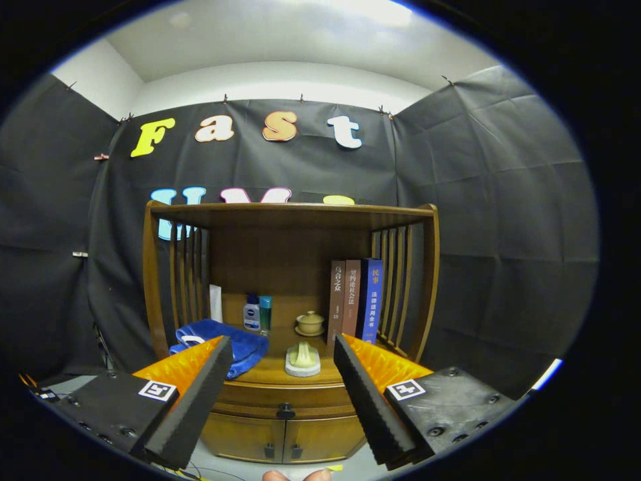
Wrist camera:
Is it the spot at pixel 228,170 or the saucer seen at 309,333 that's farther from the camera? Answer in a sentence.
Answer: In this photo, of the spot at pixel 228,170 and the saucer seen at 309,333, the more distant one is the spot at pixel 228,170.
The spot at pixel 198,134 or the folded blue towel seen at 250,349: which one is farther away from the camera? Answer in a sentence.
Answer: Of the pair the spot at pixel 198,134 and the folded blue towel seen at 250,349, the one farther out is the spot at pixel 198,134.
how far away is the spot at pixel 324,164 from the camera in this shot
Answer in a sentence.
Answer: The spot at pixel 324,164 is at a depth of 43.6 inches.
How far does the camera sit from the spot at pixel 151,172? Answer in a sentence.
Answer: In camera coordinates, the spot at pixel 151,172 has a depth of 35.4 inches.
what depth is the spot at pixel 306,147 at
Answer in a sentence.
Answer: The estimated depth of the spot at pixel 306,147 from the camera is 43.2 inches.
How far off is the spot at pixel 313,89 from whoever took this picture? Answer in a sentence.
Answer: The spot at pixel 313,89 has a depth from the camera of 46.8 inches.
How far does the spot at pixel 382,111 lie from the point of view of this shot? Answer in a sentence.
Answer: In this image, the depth of the spot at pixel 382,111 is roughly 48.9 inches.
